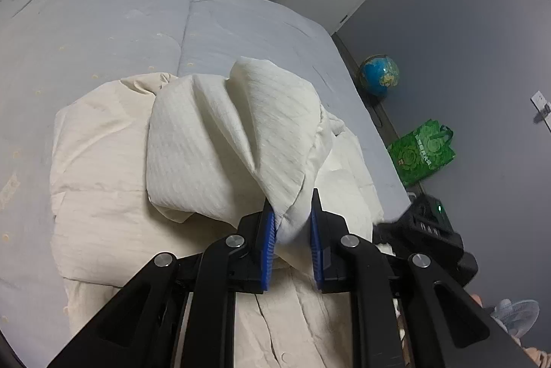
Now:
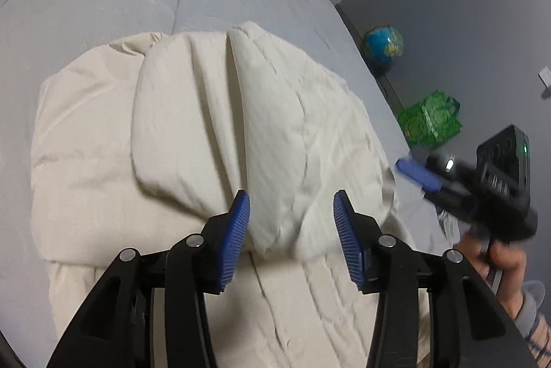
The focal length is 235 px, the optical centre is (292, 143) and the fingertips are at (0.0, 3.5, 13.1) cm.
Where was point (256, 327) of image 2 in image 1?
[254, 342]
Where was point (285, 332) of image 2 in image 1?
[280, 347]
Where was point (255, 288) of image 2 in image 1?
[254, 308]
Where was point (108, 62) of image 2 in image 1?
[121, 99]
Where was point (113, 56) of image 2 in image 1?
[126, 93]
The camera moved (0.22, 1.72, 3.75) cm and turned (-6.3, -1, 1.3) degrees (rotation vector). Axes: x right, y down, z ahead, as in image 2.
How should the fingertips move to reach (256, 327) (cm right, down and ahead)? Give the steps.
In image 1: (254, 342)
Lens distortion: too large to triangulate
Estimated depth: about 20.0 cm
Right of the camera: about -4.0 cm
Down from the camera: about 20.6 cm
From the fingertips = (right, down, depth) - fingertips = (-4.0, 20.6, 20.0) - (0.0, 3.5, 13.1) = (-4.0, 17.1, 6.9) cm
Would the fingertips close on that exact spot? no
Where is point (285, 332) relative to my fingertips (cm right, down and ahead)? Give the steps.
In image 1: (280, 347)
Lens distortion: too large to triangulate
Estimated depth: about 21.8 cm
Right of the camera: about -0.8 cm
Down from the camera: about 23.2 cm
From the fingertips = (right, down, depth) - fingertips = (-0.8, 23.2, 21.8) - (0.0, 3.5, 13.1) = (-0.8, 19.7, 8.7) cm
Would the fingertips close on that exact spot? no
